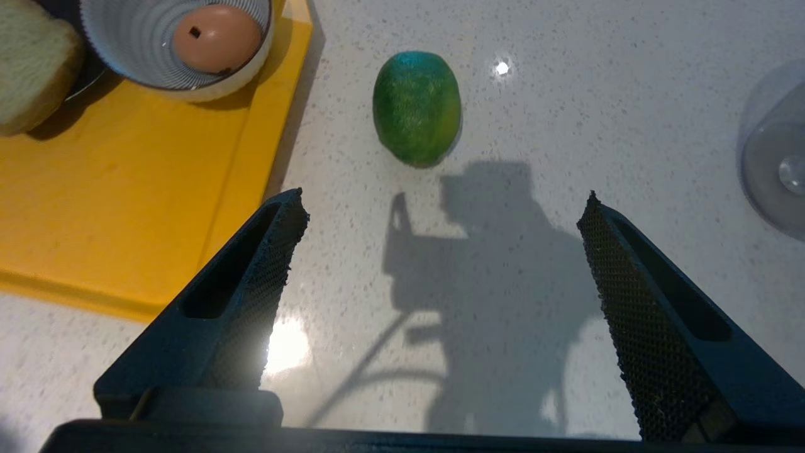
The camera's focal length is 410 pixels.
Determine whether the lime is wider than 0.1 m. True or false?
false

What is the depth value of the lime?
Somewhere near 0.273 m.

